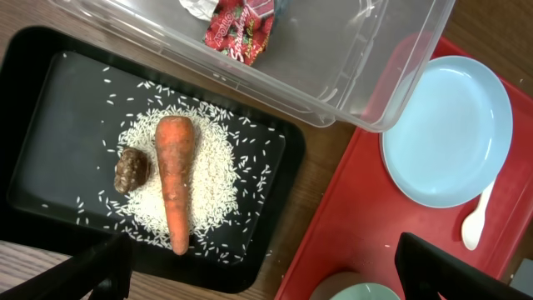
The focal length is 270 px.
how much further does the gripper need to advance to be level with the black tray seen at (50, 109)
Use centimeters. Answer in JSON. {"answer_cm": 17.8}
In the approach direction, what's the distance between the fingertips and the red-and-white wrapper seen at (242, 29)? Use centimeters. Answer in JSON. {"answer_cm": 21.4}
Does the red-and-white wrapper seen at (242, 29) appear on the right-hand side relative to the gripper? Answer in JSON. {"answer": false}
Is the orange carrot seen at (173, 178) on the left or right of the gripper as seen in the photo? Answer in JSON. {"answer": "left"}
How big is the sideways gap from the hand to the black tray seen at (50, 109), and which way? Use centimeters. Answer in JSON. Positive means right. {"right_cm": -20.9}
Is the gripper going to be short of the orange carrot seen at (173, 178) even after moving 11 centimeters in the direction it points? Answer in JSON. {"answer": true}
